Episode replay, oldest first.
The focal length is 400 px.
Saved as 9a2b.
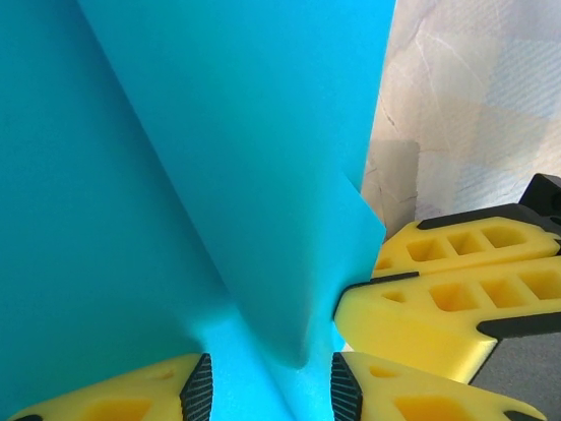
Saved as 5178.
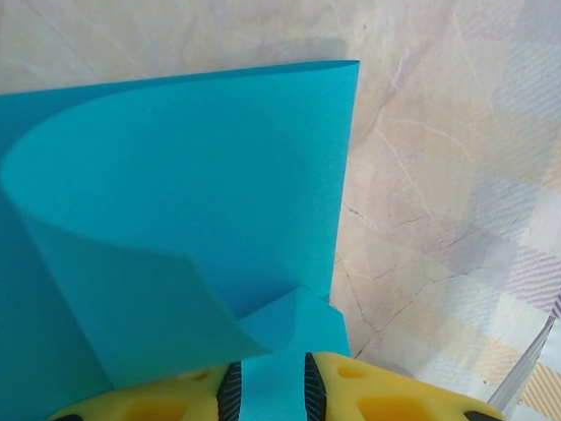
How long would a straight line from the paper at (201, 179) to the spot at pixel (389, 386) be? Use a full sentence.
The straight-line distance between the paper at (201, 179) and the spot at pixel (389, 386) is 4.9 centimetres.
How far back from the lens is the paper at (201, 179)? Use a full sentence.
The range from the camera to the paper at (201, 179) is 6.9 centimetres.
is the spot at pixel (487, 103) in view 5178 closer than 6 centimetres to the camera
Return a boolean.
false
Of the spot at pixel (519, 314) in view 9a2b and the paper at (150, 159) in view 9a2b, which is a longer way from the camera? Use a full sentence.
Checking the spot at pixel (519, 314) in view 9a2b against the paper at (150, 159) in view 9a2b, the farther from the camera turns out to be the spot at pixel (519, 314) in view 9a2b.
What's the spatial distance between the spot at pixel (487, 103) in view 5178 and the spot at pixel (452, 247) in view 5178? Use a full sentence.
The estimated distance from the spot at pixel (452, 247) in view 5178 to the spot at pixel (487, 103) in view 5178 is 6.0 centimetres.
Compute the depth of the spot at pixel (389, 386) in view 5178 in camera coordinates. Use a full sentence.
The spot at pixel (389, 386) in view 5178 is at a depth of 7.0 centimetres.
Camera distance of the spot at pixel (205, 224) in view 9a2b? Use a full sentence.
The camera is separated from the spot at pixel (205, 224) in view 9a2b by 7.4 centimetres.
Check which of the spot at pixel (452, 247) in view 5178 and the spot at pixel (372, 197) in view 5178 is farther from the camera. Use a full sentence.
Comparing how far the spot at pixel (452, 247) in view 5178 and the spot at pixel (372, 197) in view 5178 are from the camera, the farther is the spot at pixel (452, 247) in view 5178.
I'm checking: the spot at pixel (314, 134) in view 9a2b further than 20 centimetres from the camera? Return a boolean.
false
